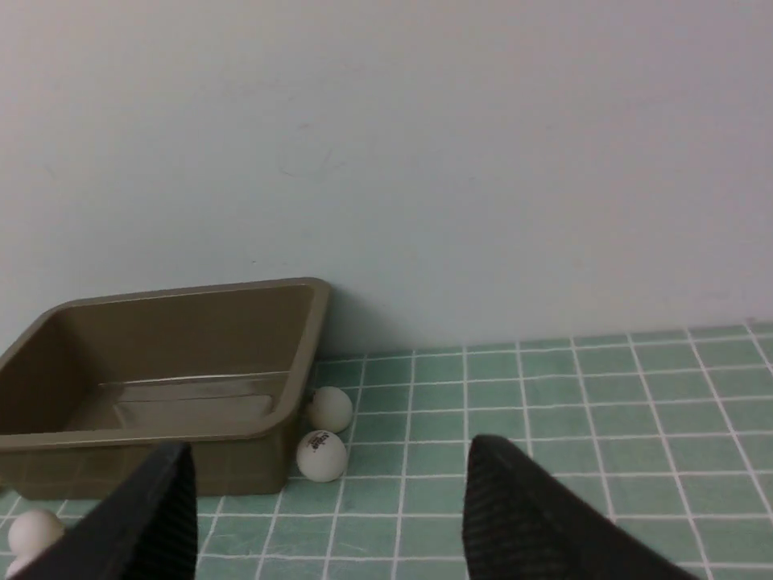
The span of the white table tennis ball at x=322, y=456 from edge to edge is 4 centimetres.
The photo places the white table tennis ball at x=322, y=456 at a depth of 56 centimetres.
